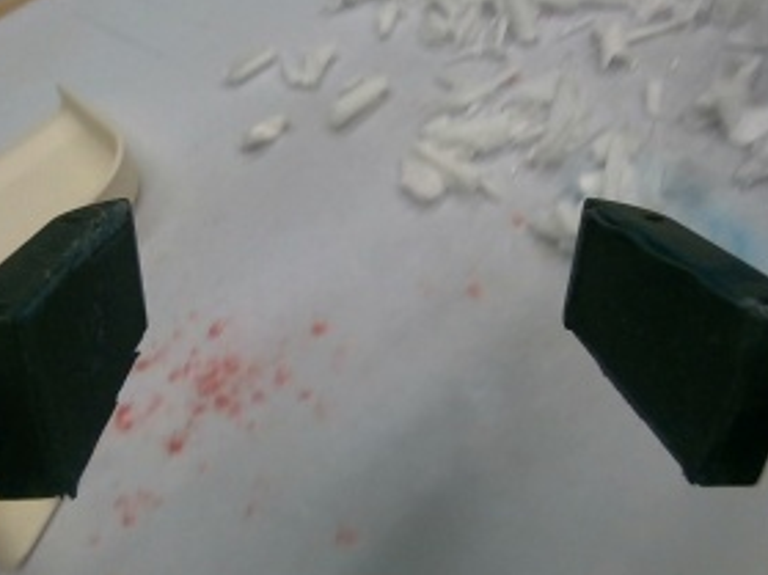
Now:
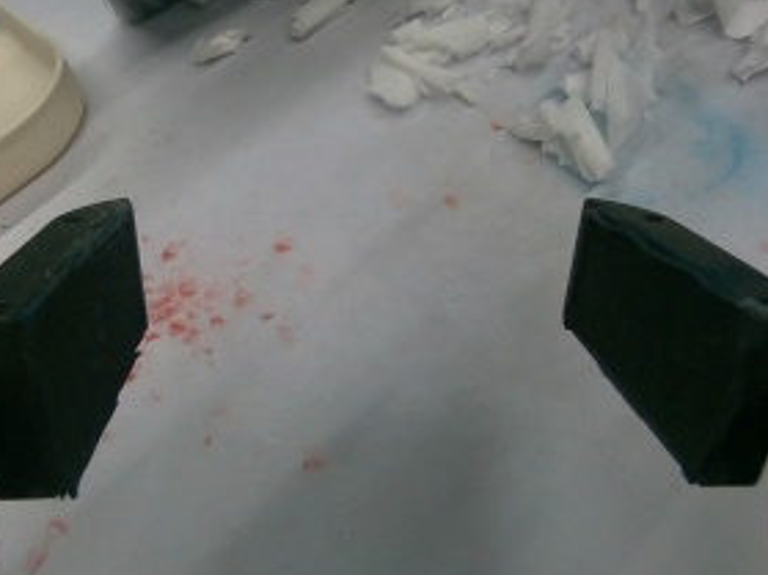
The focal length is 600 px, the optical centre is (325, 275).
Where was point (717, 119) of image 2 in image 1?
[721, 222]
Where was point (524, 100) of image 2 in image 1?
[543, 196]
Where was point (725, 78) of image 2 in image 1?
[728, 183]
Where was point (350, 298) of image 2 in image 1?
[381, 380]
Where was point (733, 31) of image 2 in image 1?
[737, 136]
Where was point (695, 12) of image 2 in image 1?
[701, 118]
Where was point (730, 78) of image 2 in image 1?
[733, 183]
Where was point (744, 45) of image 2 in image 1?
[746, 153]
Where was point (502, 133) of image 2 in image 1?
[522, 228]
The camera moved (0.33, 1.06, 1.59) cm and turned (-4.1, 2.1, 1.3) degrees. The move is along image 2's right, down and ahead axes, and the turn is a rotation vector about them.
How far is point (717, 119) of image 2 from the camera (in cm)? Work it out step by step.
Match in image 1: (721, 222)
Lens distortion: small
With the camera's turn undone = (721, 222) rotated by (4.1, -2.1, -1.3) degrees = (692, 171)
Disparity in y = 171 - 119 = 52 px
Pixels from centre = 171 - 275 = -104 px
Depth = (focal length * move down - pixels from centre * move ahead) / disparity = (600 * 1.06 - (-104) * 1.59) / 52 = (636 - (-165.36)) / 52 = 801.36 / 52 = 15.4 cm
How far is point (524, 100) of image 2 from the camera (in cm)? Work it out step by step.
Match in image 1: (543, 196)
Lens distortion: small
With the camera's turn undone = (543, 196) rotated by (4.1, -2.1, -1.3) degrees = (519, 148)
Disparity in y = 148 - 100 = 48 px
Pixels from centre = 148 - 275 = -127 px
Depth = (focal length * move down - pixels from centre * move ahead) / disparity = (600 * 1.06 - (-127) * 1.59) / 48 = (636 - (-201.93)) / 48 = 837.93 / 48 = 17.5 cm
